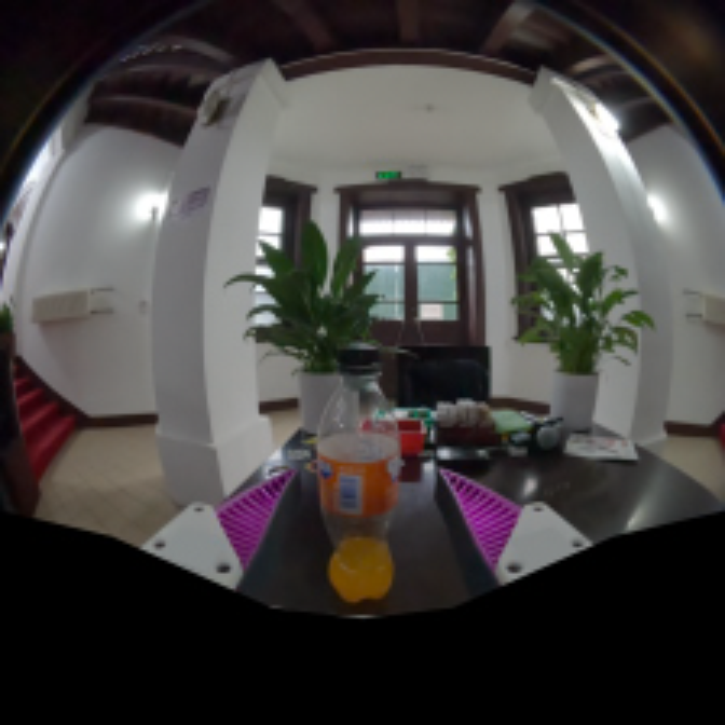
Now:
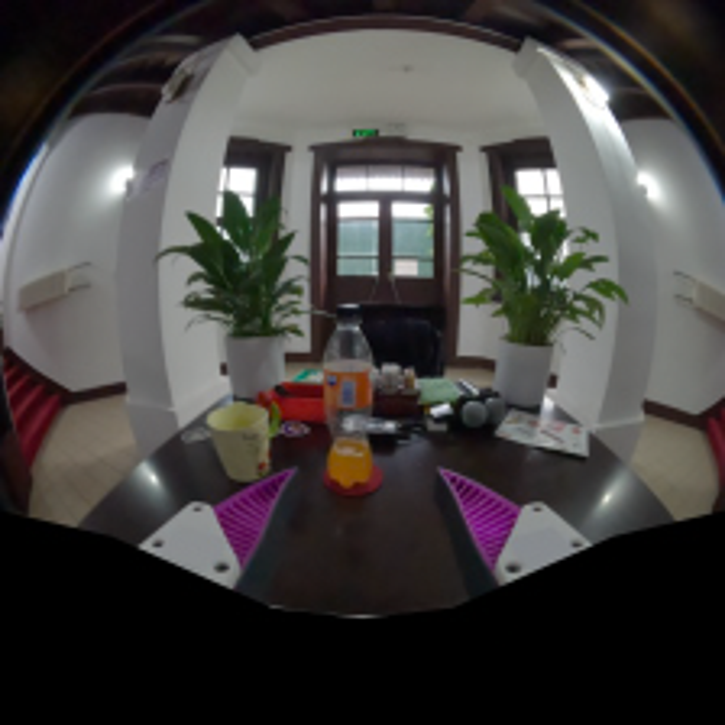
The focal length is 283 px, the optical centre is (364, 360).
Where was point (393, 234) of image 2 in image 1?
[418, 278]
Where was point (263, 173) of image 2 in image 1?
[290, 214]
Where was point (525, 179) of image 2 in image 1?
[542, 217]
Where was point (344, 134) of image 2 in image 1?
[368, 176]
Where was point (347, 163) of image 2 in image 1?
[372, 206]
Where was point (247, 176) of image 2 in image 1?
[274, 216]
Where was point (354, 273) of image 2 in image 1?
[381, 318]
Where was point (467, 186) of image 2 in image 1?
[488, 227]
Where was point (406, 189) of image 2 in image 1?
[428, 232]
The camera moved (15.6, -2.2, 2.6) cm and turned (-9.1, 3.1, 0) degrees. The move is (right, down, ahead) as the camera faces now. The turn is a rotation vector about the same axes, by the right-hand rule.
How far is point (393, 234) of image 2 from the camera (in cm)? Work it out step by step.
In image 1: (418, 278)
Lens distortion: too large to triangulate
Estimated depth ~ 351.5 cm
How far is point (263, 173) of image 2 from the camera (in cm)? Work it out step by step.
In image 1: (290, 214)
Lens distortion: too large to triangulate
Estimated depth ~ 309.6 cm
